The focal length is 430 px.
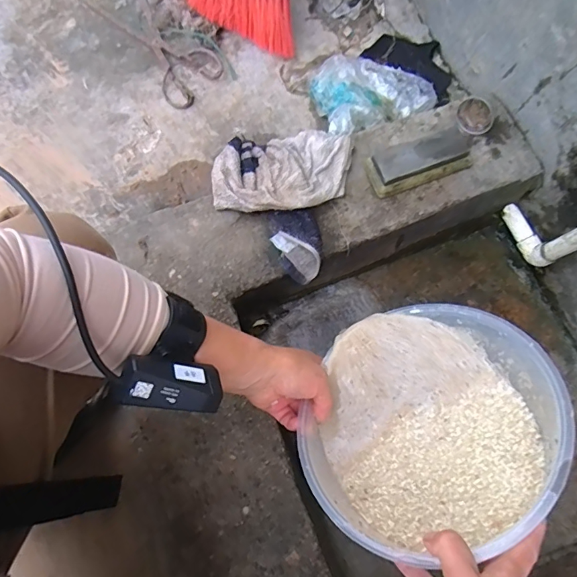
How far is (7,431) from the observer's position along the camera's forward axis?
32.6 cm

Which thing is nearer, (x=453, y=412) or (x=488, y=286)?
(x=453, y=412)

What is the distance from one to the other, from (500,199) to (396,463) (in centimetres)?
40.6

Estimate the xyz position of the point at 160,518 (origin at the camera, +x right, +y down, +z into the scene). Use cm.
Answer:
(-16.9, 30.4, 57.2)

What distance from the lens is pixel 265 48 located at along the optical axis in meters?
0.710

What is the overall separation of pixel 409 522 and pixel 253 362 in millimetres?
197

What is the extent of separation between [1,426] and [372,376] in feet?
1.064

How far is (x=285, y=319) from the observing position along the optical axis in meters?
0.688

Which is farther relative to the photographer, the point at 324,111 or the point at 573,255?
the point at 324,111

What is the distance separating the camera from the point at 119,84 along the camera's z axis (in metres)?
0.725

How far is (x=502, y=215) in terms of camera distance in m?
0.645

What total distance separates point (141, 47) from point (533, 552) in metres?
0.850

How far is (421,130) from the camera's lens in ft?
1.956

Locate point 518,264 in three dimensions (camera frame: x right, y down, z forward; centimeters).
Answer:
(36.0, -3.7, 68.1)

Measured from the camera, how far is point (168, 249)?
58.1 centimetres

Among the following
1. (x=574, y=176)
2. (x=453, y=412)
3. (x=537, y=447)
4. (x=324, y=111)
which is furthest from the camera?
(x=324, y=111)

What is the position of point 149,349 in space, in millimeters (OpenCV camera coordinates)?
(-101, 45, 316)

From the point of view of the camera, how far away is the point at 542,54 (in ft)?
1.684

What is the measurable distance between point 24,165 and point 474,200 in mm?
691

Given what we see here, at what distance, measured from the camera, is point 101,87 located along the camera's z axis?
0.723m

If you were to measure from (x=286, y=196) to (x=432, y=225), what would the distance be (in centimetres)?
21.6

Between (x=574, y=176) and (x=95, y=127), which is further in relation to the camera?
(x=95, y=127)

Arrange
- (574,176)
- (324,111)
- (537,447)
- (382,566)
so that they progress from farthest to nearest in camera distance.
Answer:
1. (324,111)
2. (382,566)
3. (574,176)
4. (537,447)
